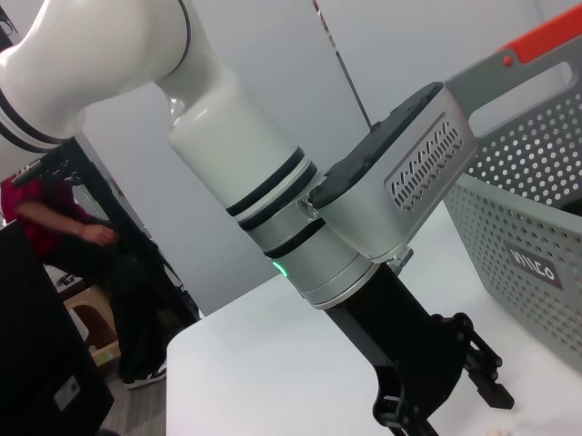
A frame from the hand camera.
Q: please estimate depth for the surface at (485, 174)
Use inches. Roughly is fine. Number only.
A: 21
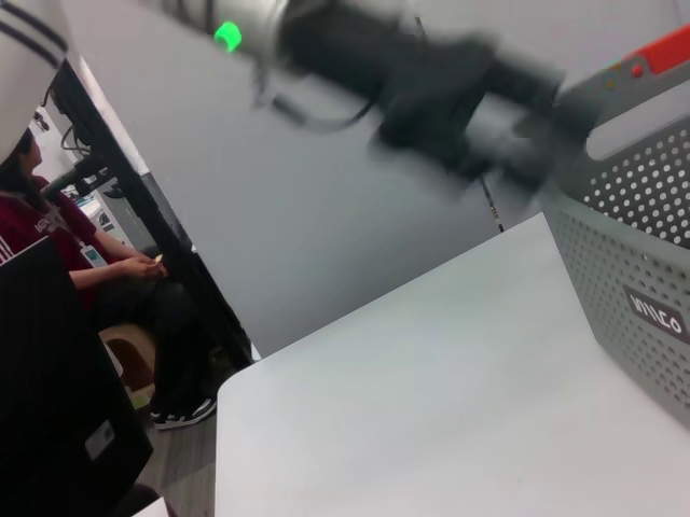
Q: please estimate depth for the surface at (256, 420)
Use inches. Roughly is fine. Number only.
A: 27
